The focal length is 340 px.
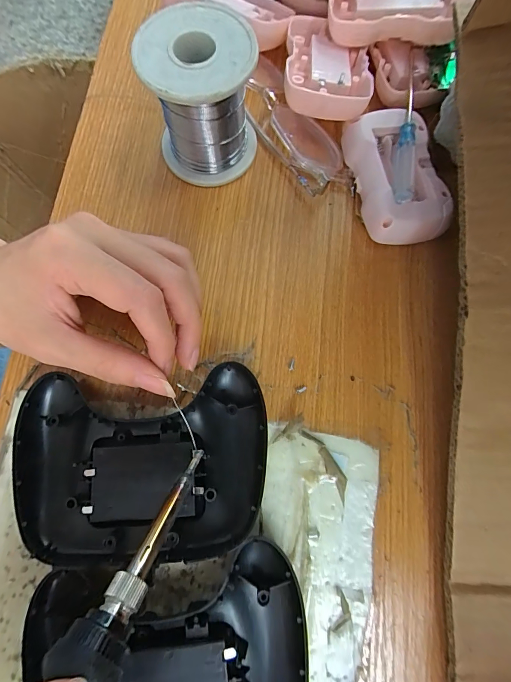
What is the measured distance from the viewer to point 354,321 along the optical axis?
0.203 meters

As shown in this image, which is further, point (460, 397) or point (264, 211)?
point (264, 211)

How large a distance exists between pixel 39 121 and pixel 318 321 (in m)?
0.727

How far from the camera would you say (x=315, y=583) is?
16.9 centimetres

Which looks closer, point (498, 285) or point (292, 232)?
point (498, 285)

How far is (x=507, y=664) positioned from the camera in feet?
0.512

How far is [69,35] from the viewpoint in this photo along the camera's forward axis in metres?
1.203

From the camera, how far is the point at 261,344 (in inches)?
7.83

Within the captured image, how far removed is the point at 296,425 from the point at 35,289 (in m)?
0.137

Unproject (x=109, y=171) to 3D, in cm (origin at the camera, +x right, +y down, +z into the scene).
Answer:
(-9.9, -11.5, 22.7)

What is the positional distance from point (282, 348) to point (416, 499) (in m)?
0.109

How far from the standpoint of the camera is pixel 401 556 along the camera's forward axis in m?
0.175

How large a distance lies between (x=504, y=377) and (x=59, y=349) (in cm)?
20.7

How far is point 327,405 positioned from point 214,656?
127 mm

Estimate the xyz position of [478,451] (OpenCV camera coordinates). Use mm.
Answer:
(107, 53, 161)

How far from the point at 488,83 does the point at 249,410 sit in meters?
0.209

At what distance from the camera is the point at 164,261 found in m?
0.155

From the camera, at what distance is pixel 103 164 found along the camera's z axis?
22.8 centimetres

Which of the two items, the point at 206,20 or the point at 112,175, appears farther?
the point at 112,175

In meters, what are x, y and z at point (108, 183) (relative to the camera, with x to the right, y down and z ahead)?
(-0.099, -0.106, 0.227)

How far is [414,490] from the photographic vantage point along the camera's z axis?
18.2 centimetres
